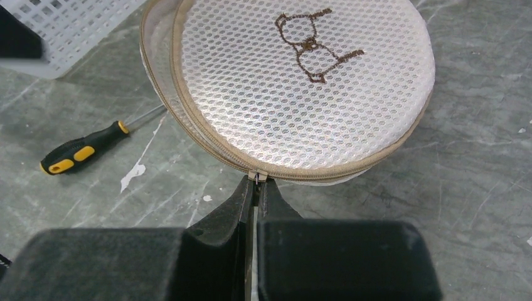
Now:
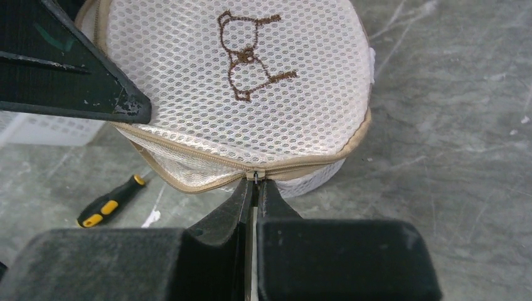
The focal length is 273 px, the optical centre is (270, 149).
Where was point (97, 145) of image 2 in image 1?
[70, 82]
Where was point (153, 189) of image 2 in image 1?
[139, 140]
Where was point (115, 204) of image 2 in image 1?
[91, 150]
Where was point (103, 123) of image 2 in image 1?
[81, 57]
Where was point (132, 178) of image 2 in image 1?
[115, 124]
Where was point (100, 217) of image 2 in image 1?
[70, 164]
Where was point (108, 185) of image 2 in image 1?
[82, 129]
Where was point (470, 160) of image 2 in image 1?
[480, 151]
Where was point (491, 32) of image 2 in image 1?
[513, 33]
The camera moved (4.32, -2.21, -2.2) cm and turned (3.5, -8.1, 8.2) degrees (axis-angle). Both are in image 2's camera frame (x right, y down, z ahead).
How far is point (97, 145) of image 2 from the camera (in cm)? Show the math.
Same point in image 1: (70, 82)
Lens distortion: small
Without the rotation = (70, 82) rotated by (-3.5, 8.1, -8.2) degrees = (120, 128)
Parallax in x = 120 - 97 = 23 px
Pixels from centre = 120 - 270 = -150 px
Depth = (focal length * move right - pixels from centre * move ahead) / parallax = (273 * 4.32 - (-150) * (-2.2)) / 23 = (1179.36 - 330) / 23 = 849.36 / 23 = 36.9 cm
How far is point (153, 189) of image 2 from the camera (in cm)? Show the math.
Same point in image 1: (139, 140)
Lens distortion: small
Without the rotation = (139, 140) rotated by (-3.5, 8.1, -8.2) degrees = (185, 172)
Parallax in x = 185 - 153 = 32 px
Pixels from centre = 185 - 270 = -85 px
Depth = (focal length * move right - pixels from centre * move ahead) / parallax = (273 * 4.32 - (-85) * (-2.2)) / 32 = (1179.36 - 187) / 32 = 992.36 / 32 = 31.0 cm
